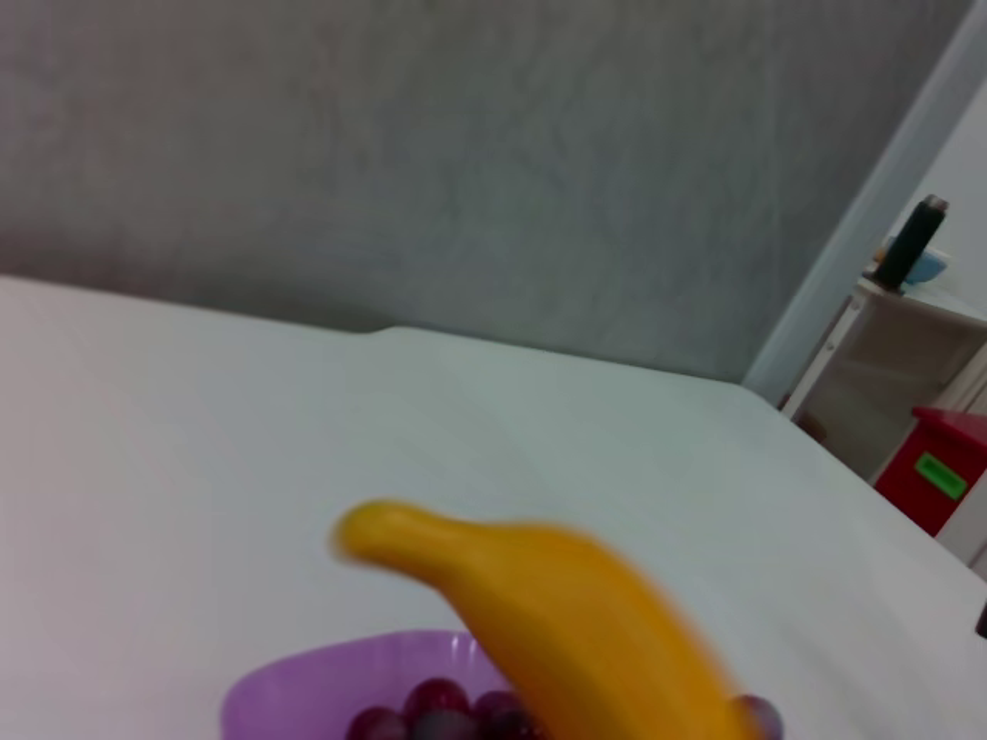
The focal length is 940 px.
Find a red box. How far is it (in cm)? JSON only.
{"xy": [933, 470], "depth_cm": 143.4}
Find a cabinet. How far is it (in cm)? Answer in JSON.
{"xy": [887, 372], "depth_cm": 175.6}
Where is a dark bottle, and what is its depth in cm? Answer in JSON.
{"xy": [913, 241], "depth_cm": 165.5}
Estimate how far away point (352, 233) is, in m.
0.582
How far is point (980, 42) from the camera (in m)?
0.699
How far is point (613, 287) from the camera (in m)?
0.699
